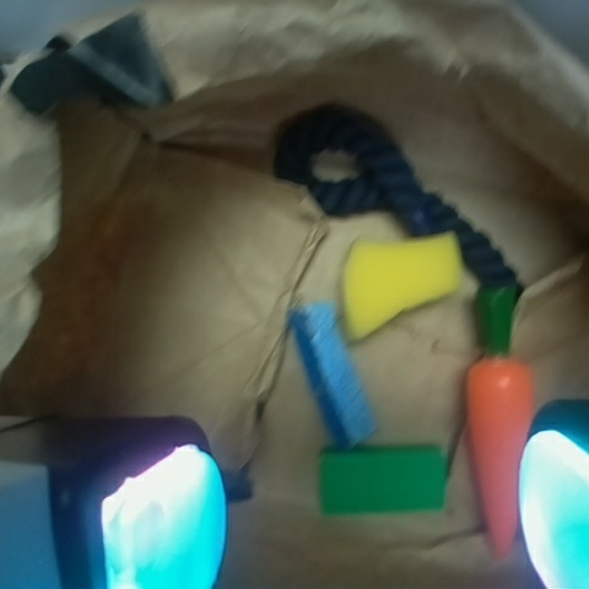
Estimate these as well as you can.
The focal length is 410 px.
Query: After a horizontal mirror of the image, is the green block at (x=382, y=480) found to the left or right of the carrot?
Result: right
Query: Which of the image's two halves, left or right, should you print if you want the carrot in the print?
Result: right
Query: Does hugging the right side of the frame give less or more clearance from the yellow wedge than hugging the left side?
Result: less
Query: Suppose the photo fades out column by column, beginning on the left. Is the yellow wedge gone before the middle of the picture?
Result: no
